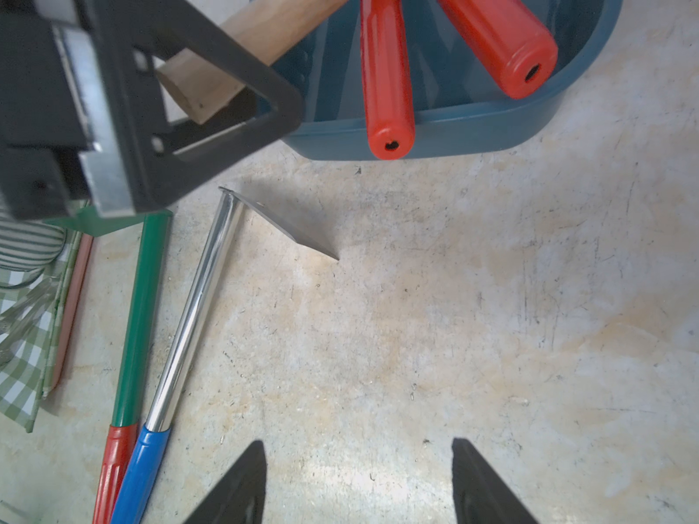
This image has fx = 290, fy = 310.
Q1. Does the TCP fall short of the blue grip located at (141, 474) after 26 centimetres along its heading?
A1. No

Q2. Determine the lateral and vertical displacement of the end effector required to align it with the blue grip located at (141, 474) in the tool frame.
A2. 22.1 centimetres to the left; 20.6 centimetres down

